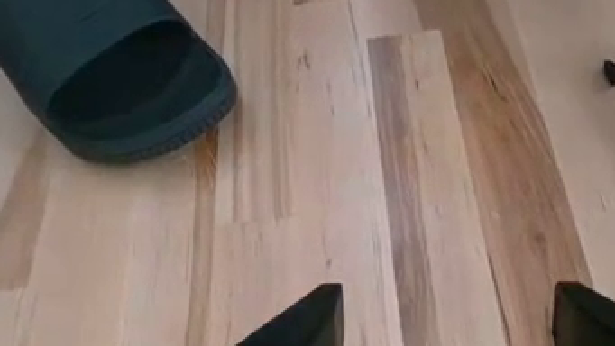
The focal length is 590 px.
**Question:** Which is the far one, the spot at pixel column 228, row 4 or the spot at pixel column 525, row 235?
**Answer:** spot at pixel column 228, row 4

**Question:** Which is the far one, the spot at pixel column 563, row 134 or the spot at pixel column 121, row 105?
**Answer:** spot at pixel column 121, row 105

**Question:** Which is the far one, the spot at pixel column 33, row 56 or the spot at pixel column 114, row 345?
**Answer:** spot at pixel column 33, row 56

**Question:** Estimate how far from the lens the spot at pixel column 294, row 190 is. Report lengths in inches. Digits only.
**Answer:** 12.1

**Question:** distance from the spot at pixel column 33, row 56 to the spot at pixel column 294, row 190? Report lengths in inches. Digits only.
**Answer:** 6.0

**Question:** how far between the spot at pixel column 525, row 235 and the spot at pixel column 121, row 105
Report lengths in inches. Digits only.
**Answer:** 8.9

